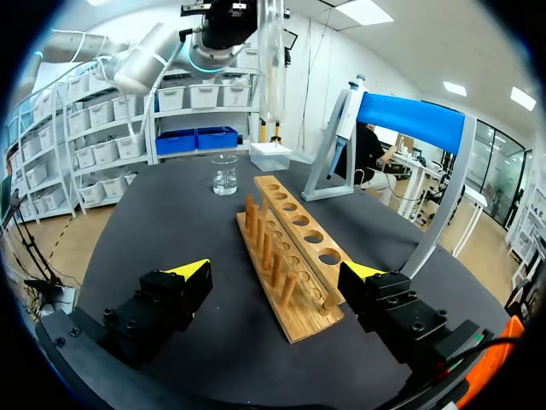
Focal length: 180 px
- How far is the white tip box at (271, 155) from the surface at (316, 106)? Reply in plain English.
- I'd say 2.43 meters.
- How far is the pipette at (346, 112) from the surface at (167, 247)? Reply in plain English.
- I'd say 0.40 meters.
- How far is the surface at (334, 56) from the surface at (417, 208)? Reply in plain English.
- I'd say 2.62 meters.
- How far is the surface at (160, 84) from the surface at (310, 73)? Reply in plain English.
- I'd say 2.06 meters.
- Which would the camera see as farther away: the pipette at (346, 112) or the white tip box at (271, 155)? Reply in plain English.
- It's the white tip box.
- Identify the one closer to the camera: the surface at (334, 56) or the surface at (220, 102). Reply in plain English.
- Closer: the surface at (220, 102)
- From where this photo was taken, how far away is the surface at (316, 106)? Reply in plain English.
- Depth: 2.50 meters.
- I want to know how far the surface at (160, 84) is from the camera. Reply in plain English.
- It's 1.43 meters away.
